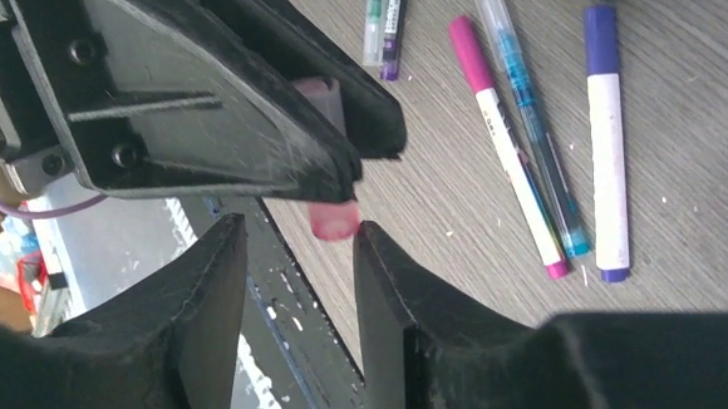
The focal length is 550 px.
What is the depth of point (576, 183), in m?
0.256
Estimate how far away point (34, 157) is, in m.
0.147
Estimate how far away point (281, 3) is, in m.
0.134
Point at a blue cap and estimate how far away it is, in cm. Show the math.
Pixel: (601, 24)
Edge pixels: (599, 5), (604, 73)
Span in the image = sqrt((604 - 599)^2 + (73 - 5)^2) = 68 px
Real span ≈ 2.9 cm
Depth = focal length * real span / span in the image = 550 * 2.9 / 68 = 23.5 cm
